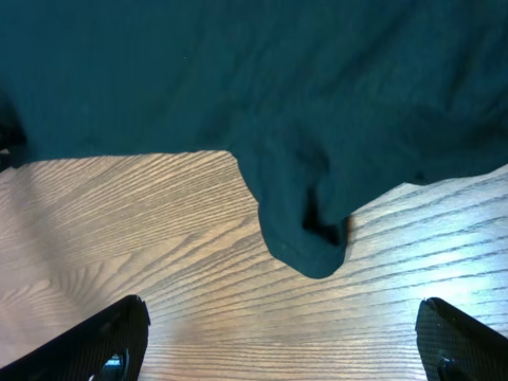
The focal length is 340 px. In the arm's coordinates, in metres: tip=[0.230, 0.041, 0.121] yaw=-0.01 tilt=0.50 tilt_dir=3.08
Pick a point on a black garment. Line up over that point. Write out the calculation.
Black garment: pixel (361, 95)
Going straight down, the gripper lands at: (388, 173)
Gap right in the picture ≈ -0.021 m
Gap up in the picture ≈ 0.042 m
Picture right, in the arm's axes = (cos(yaw), sin(yaw)) = (cos(-0.01), sin(-0.01)) = (1.000, -0.010)
Picture up, in the arm's axes = (-sin(yaw), cos(yaw)) = (0.010, 1.000)
Move = gap right * picture right + gap up * picture up = -0.021 * (1.000, -0.010) + 0.042 * (0.010, 1.000) = (-0.021, 0.042) m
Goal = tip + move = (0.230, 0.041) + (-0.021, 0.042) = (0.209, 0.083) m
Length of the move = sqrt((-0.021)^2 + 0.042^2) = 0.047 m
Lined up already (within 0.02 m)? 0.047 >= 0.02, so no
